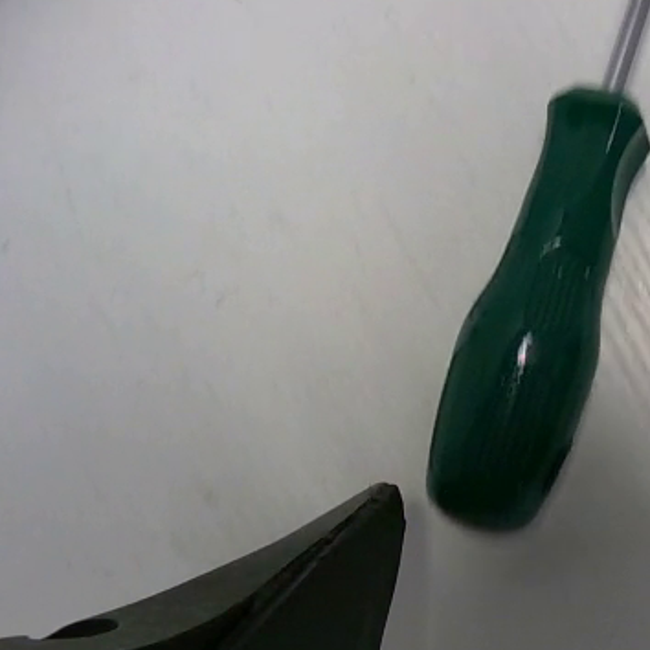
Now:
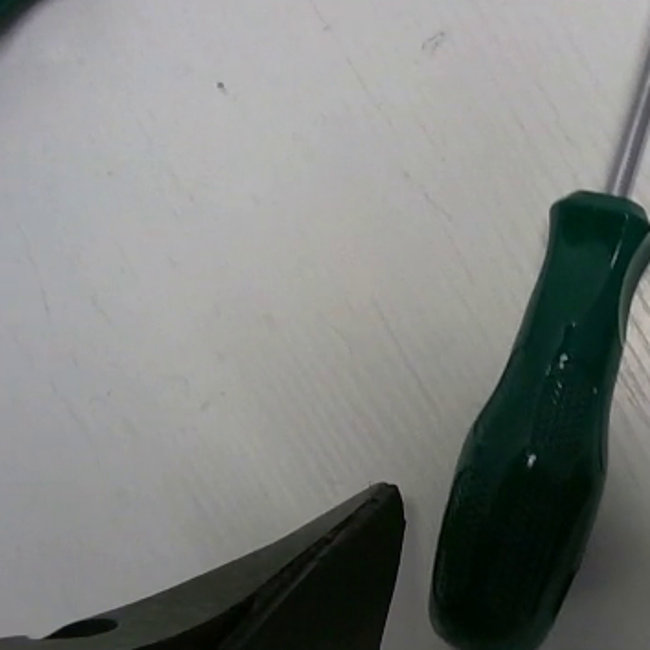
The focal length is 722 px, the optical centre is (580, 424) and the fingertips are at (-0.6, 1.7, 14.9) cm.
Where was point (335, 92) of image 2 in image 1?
out of view
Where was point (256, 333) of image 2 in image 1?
[267, 235]
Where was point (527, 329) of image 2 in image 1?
[524, 218]
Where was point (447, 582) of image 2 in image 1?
[442, 457]
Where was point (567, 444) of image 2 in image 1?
[559, 322]
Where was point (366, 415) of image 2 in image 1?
[372, 311]
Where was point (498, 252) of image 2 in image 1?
[499, 155]
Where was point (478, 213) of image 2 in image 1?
[479, 117]
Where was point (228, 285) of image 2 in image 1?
[241, 186]
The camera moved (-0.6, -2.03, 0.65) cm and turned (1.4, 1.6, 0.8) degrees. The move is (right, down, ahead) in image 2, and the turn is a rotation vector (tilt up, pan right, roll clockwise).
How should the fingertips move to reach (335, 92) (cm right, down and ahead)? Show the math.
In image 1: out of view, so can't triangulate
Estimated depth ≈ 16.6 cm
Right of the camera = (x - centre x) × depth / focal length = (335 - 580) × 16.6 / 722 = -5.6 cm
Down from the camera = (y - centre y) × depth / focal length = (92 - 424) × 16.6 / 722 = -7.6 cm
Offset = (right, down, depth) - fingertips = (-5.6, -7.6, 16.6) - (-0.6, 1.7, 14.9) = (-5.0, -9.3, 1.7) cm
Between the fingers? no
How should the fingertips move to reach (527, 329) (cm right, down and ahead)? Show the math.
In image 1: (524, 218)
Lens distortion: small
Without the rotation = (524, 218) rotated by (-1.4, -1.6, -0.8) degrees = (501, 237)
Parallax in y = 237 - 329 = -92 px
Pixels from centre = 237 - 424 = -187 px
Depth = (focal length × move down - pixels from centre × move ahead) / parallax = (722 × (-2.03) - (-187) × 0.65) / (-92) = (-1465.66 - (-121.55)) / (-92) = -1344.11 / (-92) = 14.6 cm
Right of the camera = (x - centre x) × depth / focal length = (527 - 580) × 14.6 / 722 = -1.1 cm
Down from the camera = (y - centre y) × depth / focal length = (329 - 424) × 14.6 / 722 = -1.9 cm
Offset = (right, down, depth) - fingertips = (-1.1, -1.9, 14.6) - (-0.6, 1.7, 14.9) = (-0.5, -3.6, -0.3) cm
Between the fingers? no
